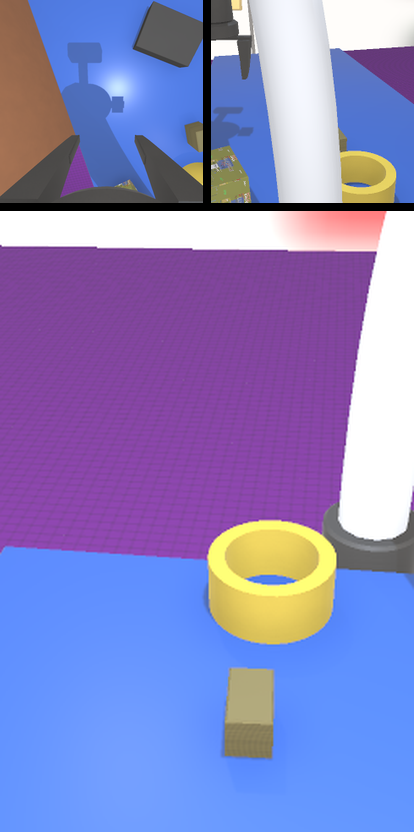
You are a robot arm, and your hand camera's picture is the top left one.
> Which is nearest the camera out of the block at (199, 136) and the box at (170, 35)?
box
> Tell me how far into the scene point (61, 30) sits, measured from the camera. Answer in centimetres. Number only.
21.3
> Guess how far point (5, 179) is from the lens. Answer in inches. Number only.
12.0
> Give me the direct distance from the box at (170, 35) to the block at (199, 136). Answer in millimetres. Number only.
207
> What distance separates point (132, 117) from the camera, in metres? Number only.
0.246
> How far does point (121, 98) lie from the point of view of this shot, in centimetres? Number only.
23.7
